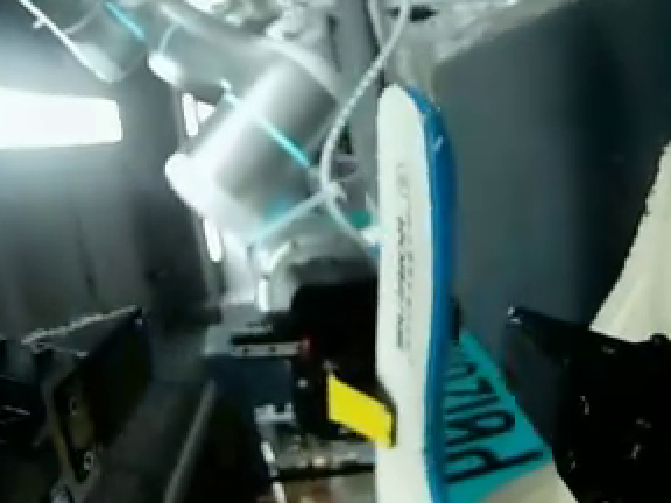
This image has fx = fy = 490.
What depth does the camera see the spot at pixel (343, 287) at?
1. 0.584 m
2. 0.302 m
2
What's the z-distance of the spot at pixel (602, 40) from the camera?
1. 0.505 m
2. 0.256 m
2
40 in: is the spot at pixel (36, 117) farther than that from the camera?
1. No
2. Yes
2
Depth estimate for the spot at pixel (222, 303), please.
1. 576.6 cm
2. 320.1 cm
1
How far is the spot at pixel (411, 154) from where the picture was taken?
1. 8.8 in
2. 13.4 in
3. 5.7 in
3
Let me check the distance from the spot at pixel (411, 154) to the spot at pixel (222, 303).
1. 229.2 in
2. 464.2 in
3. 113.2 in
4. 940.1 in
1
